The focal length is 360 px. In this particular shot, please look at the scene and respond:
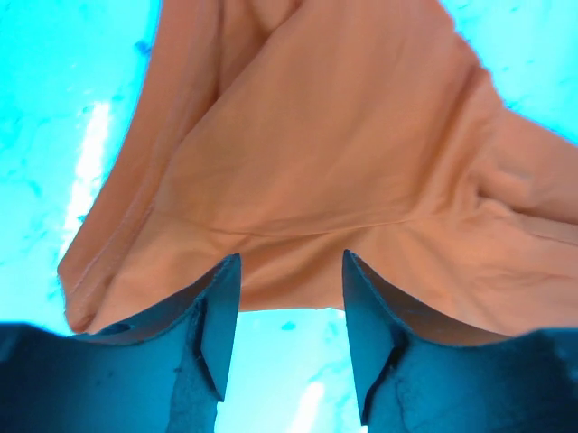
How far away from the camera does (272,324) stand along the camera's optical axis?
0.799 ft

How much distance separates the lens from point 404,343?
0.211ft

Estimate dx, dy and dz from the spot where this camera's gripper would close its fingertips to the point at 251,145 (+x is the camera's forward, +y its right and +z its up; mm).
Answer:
(48, -22, 59)

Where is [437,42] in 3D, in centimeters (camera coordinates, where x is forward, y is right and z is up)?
(21.7, 8.9, 10.9)

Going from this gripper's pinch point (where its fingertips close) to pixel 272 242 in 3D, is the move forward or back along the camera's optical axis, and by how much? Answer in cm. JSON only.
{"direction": "forward", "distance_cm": 7.5}

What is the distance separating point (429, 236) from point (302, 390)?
149mm

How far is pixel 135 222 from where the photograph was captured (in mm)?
196

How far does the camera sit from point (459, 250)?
0.267m

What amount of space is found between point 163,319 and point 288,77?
15.5 cm

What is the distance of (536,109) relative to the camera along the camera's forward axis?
267mm

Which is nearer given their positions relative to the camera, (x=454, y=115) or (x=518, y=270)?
(x=454, y=115)

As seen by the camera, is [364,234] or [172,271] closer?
[172,271]

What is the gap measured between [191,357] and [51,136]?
6.19 inches

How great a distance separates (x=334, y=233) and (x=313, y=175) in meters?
0.042

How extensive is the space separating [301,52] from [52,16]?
0.119m

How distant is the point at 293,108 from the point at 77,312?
0.554 feet

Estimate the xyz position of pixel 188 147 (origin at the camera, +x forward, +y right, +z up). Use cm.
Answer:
(18.7, -5.6, 3.7)

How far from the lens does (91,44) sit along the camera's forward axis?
16.8 centimetres

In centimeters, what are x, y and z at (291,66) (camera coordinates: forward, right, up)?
(19.4, -0.2, 8.3)

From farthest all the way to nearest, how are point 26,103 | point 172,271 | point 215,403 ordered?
point 172,271
point 26,103
point 215,403

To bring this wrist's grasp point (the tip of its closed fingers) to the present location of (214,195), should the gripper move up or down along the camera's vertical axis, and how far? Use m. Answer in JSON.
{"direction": "up", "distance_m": 0.031}

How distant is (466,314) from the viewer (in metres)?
0.296

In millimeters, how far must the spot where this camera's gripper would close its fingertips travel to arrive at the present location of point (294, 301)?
100

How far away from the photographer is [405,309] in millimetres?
88

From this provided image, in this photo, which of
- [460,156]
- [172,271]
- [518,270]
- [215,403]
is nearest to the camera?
[215,403]

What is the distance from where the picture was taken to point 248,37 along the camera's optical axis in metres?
0.187
